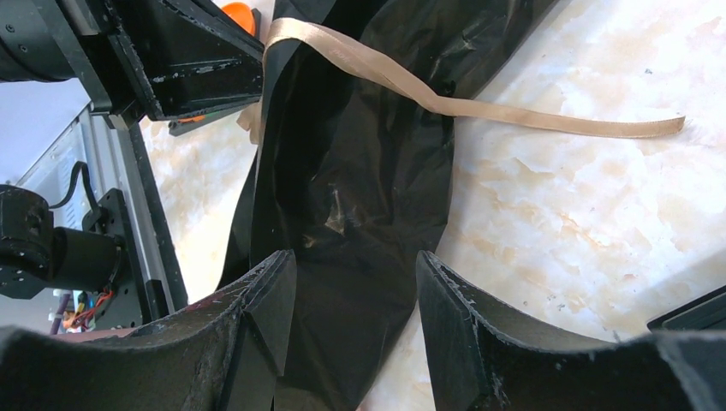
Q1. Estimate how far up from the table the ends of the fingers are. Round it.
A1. approximately 0.12 meters

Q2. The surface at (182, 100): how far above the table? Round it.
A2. approximately 0.14 meters

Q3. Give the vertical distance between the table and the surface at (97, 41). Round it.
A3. approximately 0.18 meters

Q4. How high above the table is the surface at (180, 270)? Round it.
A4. approximately 0.00 meters

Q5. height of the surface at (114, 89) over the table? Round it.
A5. approximately 0.16 meters

